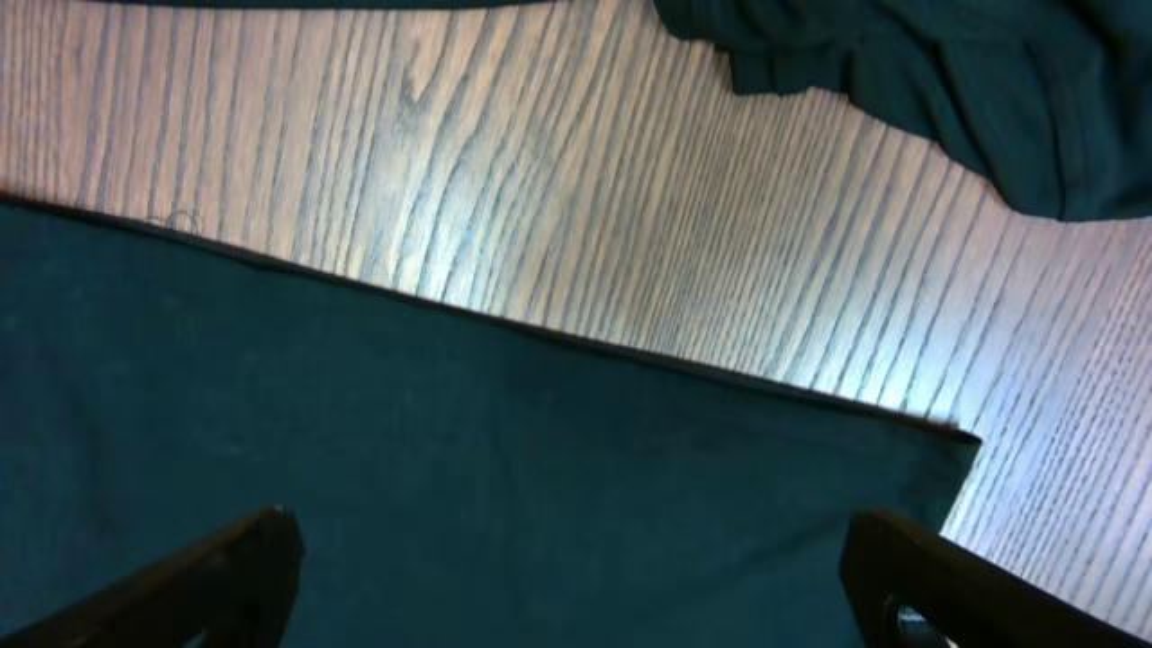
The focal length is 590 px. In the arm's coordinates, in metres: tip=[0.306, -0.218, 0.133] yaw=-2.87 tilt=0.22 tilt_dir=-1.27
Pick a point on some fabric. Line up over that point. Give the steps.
Fabric: at (558, 492)
Going straight down, the gripper lands at: (575, 335)
Error right in the image: about -0.006 m
Error up in the image: about -0.067 m
Image right, in the arm's axes = (cos(yaw), sin(yaw)) = (cos(-2.87), sin(-2.87)) = (-0.963, -0.268)
Image up, in the arm's axes = (-sin(yaw), cos(yaw)) = (0.268, -0.963)
Move = error right * image right + error up * image up = -0.006 * (-0.963, -0.268) + (-0.067) * (0.268, -0.963) = (-0.012, 0.066) m
Target = tip + move = (0.306, -0.218) + (-0.012, 0.066) = (0.294, -0.152) m
Distance to move = sqrt((-0.012)^2 + 0.066^2) = 0.067 m
Already lined up (within 0.02 m)? 0.067 >= 0.02, so no
